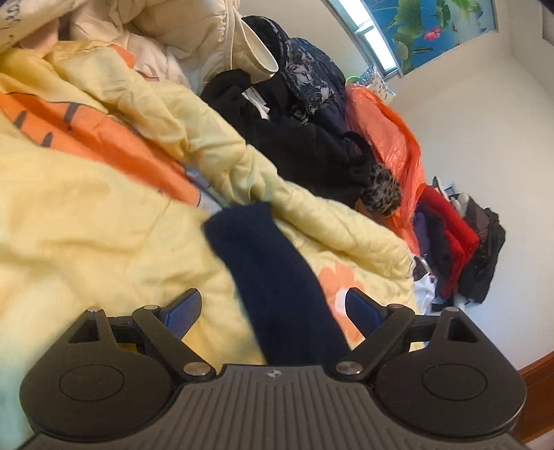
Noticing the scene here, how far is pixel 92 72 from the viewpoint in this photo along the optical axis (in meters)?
0.126

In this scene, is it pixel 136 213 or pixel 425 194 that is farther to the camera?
pixel 425 194

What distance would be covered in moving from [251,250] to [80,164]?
0.119 m

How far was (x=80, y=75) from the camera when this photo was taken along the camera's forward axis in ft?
0.383

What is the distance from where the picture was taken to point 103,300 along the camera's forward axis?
0.088m

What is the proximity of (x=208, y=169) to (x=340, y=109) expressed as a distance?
0.434 m

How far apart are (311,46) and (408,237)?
0.560 m

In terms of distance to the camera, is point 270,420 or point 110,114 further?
point 110,114

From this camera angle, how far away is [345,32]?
134.2cm

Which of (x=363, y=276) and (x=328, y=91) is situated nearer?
(x=363, y=276)

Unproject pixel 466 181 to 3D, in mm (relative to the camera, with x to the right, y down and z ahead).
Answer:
(1660, -422, 1748)

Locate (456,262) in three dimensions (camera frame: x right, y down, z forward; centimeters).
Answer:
(104.4, 18.2, 120.1)

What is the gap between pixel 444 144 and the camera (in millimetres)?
1911

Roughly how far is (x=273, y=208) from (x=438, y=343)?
18.5 centimetres

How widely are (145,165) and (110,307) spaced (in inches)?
4.11

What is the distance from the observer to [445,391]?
42mm

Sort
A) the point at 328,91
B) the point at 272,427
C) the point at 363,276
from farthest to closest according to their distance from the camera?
the point at 328,91
the point at 363,276
the point at 272,427

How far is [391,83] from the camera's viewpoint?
182.4 centimetres

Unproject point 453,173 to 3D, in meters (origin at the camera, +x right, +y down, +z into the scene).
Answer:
(1.577, -0.493, 1.832)

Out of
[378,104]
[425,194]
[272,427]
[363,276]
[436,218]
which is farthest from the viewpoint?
[425,194]

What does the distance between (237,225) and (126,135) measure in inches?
3.92

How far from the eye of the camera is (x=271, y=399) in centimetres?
4.9

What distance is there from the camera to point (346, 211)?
0.308 metres
